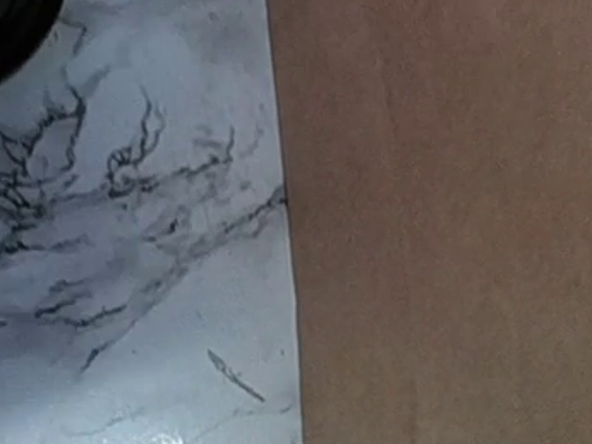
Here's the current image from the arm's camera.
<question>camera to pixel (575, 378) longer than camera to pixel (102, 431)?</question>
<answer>Nope.</answer>
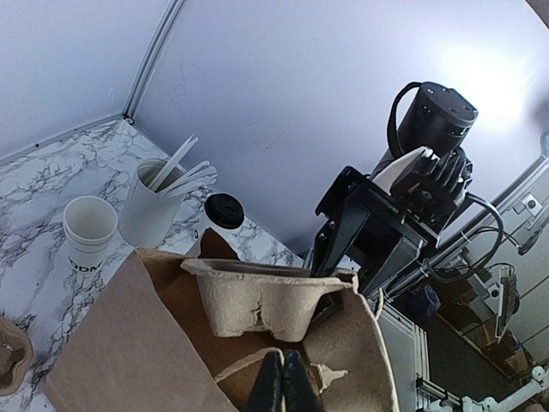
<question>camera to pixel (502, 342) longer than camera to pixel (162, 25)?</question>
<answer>Yep.</answer>
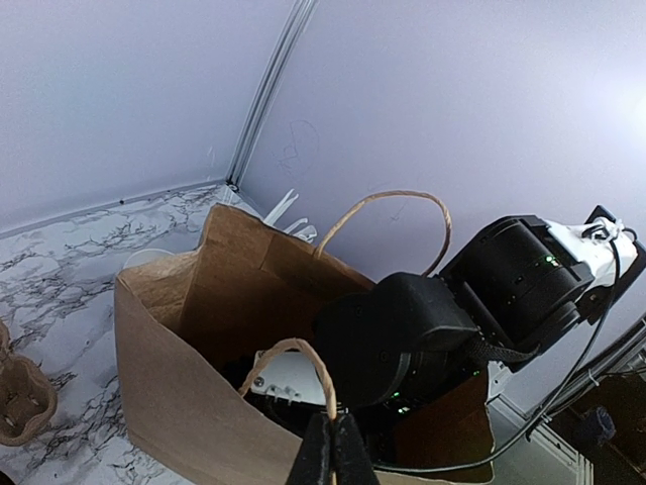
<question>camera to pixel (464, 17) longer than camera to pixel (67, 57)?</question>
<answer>Yep.</answer>
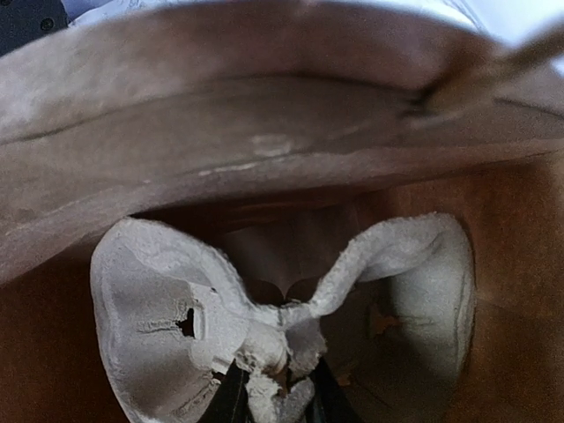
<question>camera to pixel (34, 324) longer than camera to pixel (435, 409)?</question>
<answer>Yep.</answer>
